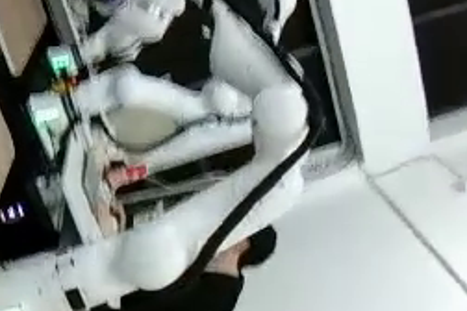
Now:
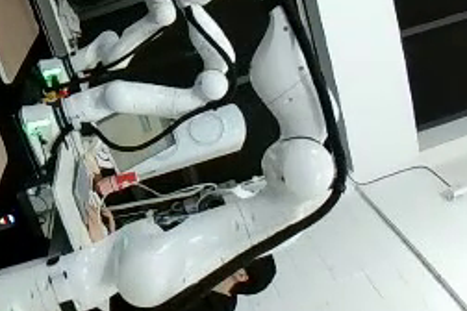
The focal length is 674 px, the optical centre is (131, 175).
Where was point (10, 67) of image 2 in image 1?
[17, 59]
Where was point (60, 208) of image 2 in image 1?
[69, 200]
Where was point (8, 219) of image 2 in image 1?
[18, 212]
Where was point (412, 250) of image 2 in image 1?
[423, 240]
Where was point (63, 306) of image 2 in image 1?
[70, 296]
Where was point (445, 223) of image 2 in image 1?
[455, 214]
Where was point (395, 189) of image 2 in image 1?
[406, 180]
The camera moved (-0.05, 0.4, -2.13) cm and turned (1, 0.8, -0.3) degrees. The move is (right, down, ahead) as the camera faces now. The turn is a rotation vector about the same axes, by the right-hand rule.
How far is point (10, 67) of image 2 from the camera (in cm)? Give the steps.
Same point in image 1: (17, 59)
Lens distortion: small
With the camera's turn undone = (17, 59) rotated by (-1, -0.8, 0.3) degrees = (8, 70)
Shift in y = 70 − 67 = 3 px, too small to triangulate
Depth by eye ≈ 219.8 cm
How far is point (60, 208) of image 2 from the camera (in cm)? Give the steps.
Same point in image 1: (69, 200)
Lens distortion: small
With the camera's turn undone = (69, 200) rotated by (-1, -0.8, 0.3) degrees = (59, 211)
Shift in y = 211 − 208 = 3 px, too small to triangulate
Depth by eye ≈ 236.5 cm
